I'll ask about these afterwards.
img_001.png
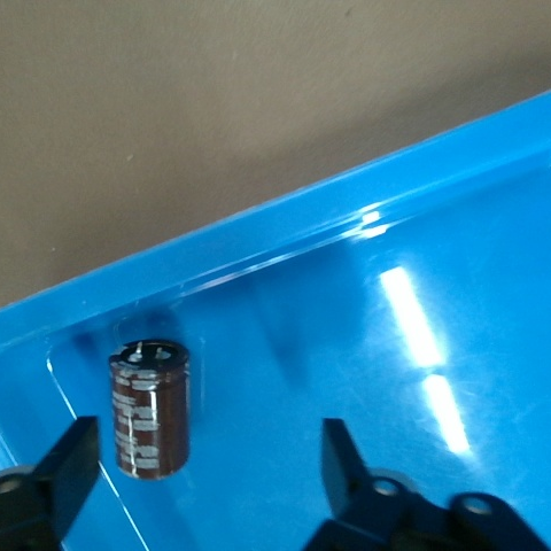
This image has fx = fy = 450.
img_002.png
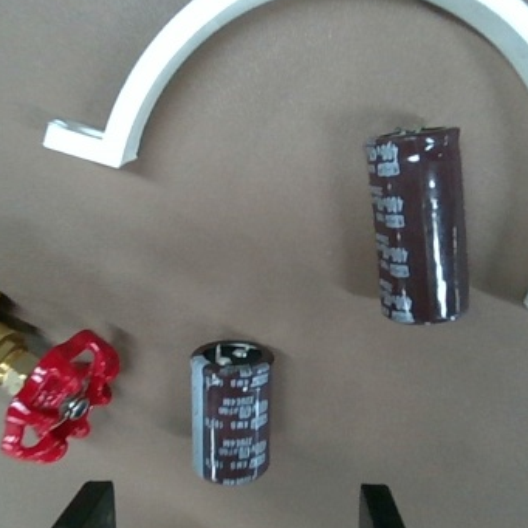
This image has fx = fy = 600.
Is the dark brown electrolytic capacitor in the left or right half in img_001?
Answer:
left
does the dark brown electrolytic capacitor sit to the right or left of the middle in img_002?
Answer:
right
